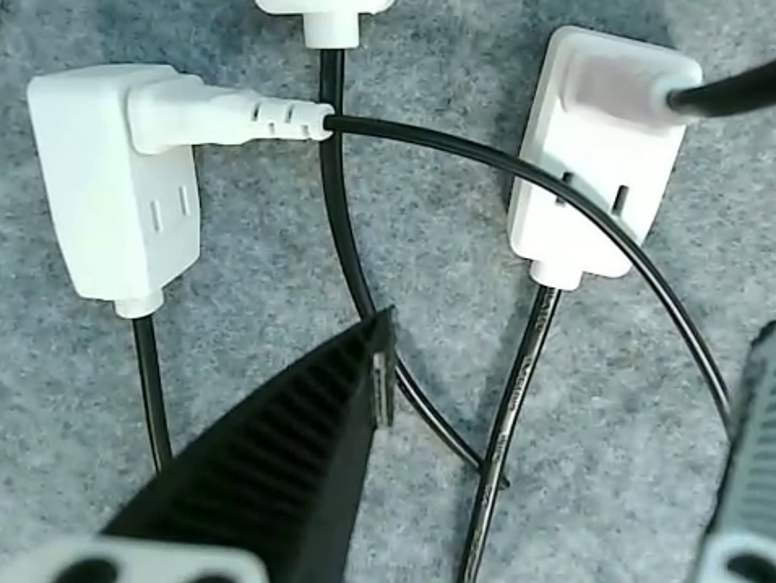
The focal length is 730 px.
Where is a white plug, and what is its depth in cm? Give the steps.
Location: (223, 112)
Opposite edges: (127, 118), (312, 102)
Span in the image = sqrt((312 - 127)**2 + (118 - 102)**2) = 186 px
Actual span ~ 4.5 cm
Distance from the camera = focal length * actual span / span in the image = 730 * 4.5 / 186 = 17.7 cm
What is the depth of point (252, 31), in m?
0.201
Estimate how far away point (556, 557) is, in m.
0.224
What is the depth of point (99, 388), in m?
0.239
